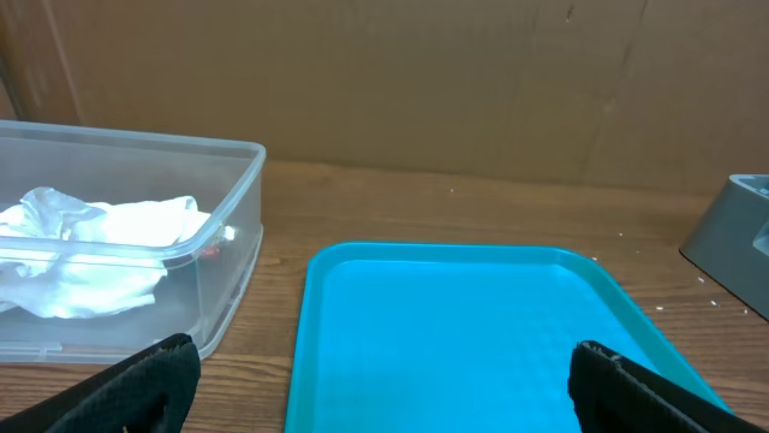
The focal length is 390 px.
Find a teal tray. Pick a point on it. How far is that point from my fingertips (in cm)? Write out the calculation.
Where the fingertips would meet: pixel (381, 356), depth ≈ 9.5 cm
Teal tray: pixel (445, 326), depth ≈ 33.7 cm
Forward = object depth - fingertip depth = 33.7 - 9.5 = 24.2 cm
Right of the fingertips ≈ 5.2 cm
Down from the fingertips ≈ 6.0 cm
Distance = sqrt(forward^2 + right^2 + down^2) = sqrt(24.2^2 + 5.2^2 + 6.0^2) = 25.5 cm
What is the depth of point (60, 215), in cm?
29.6
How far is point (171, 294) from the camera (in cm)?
26.2
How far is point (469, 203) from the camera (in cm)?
54.7
